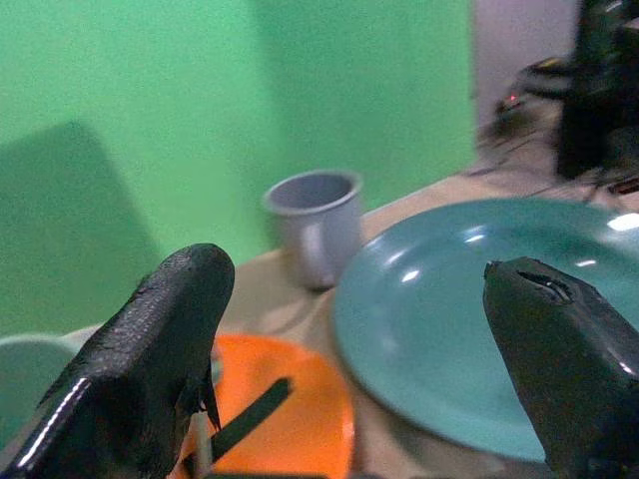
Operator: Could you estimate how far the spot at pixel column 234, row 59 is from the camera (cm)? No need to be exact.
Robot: Its depth is about 35 cm.
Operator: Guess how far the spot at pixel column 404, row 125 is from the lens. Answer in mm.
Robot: The camera is 445 mm from the spot at pixel column 404, row 125.
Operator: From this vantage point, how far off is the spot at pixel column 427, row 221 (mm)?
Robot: Approximately 350 mm.
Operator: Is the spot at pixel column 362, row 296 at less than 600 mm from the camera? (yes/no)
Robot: Yes.
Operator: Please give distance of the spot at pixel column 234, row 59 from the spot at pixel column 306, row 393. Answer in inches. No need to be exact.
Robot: About 11 in apart.
